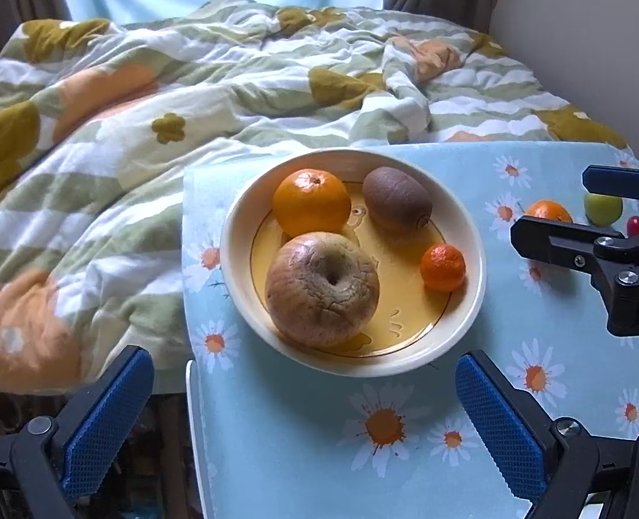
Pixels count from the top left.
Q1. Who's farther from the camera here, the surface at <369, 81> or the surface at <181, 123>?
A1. The surface at <369, 81>.

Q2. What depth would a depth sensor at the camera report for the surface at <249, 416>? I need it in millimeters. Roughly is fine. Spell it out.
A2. Two hundred eighteen millimetres.

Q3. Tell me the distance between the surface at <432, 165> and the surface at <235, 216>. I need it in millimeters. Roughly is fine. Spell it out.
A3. Two hundred twenty millimetres.

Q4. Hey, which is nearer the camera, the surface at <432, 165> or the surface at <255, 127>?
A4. The surface at <432, 165>.

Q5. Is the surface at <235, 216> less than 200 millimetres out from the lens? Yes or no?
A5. No.

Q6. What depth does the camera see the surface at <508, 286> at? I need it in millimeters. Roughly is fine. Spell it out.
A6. Two hundred eighty-seven millimetres.

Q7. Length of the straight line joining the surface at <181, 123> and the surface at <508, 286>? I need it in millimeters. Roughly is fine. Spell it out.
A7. Six hundred one millimetres.

